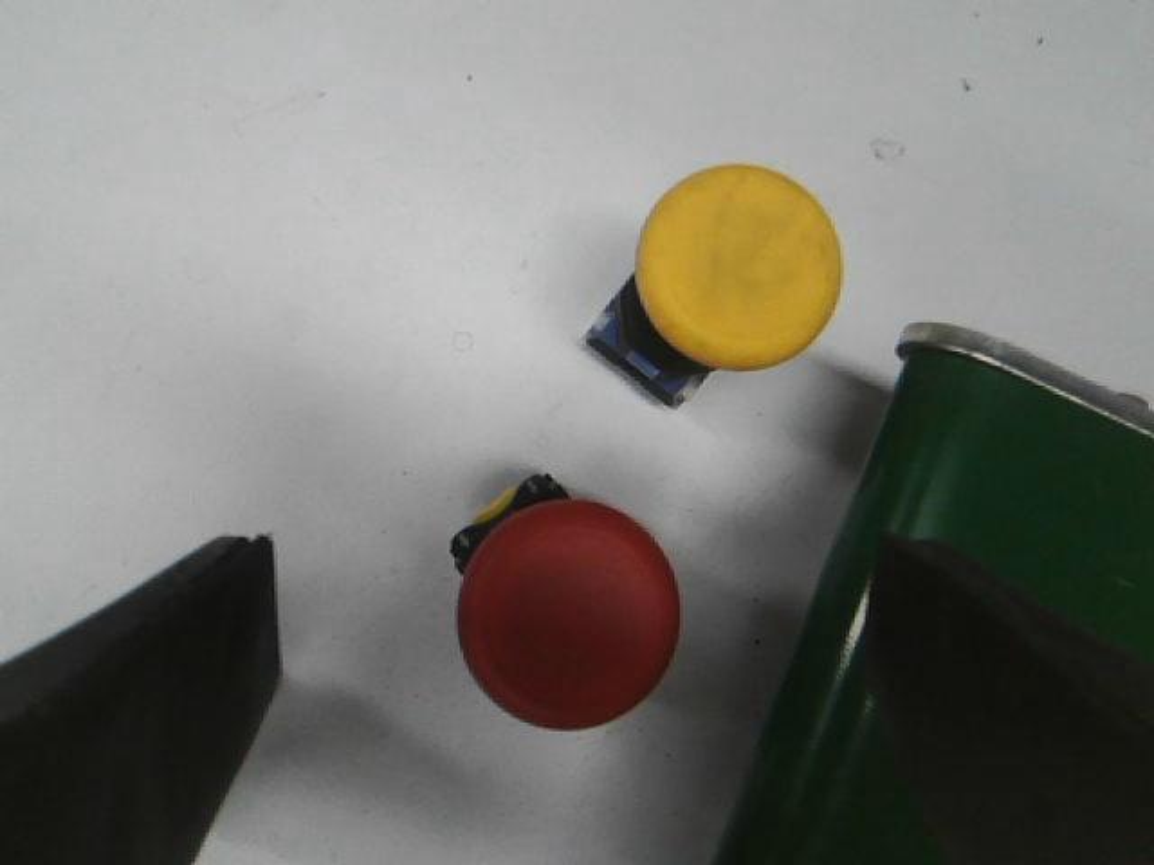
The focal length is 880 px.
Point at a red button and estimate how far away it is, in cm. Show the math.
Pixel: (570, 608)
Edges: (489, 694), (648, 534)
Size in pixels = √((648 - 489)² + (694 - 534)²) = 226 px
Real size ≈ 3.8 cm
Depth = focal length × real size / size in pixels = 880 × 3.8 / 226 = 14.8 cm
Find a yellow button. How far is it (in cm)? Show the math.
Pixel: (740, 253)
Edges: (637, 266), (841, 266)
Size in pixels = 841 - 637 = 204 px
Real size ≈ 3.8 cm
Depth = focal length × real size / size in pixels = 880 × 3.8 / 204 = 16.4 cm
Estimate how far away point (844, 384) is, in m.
0.238
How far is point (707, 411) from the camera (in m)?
0.234
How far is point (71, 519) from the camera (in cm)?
21.5
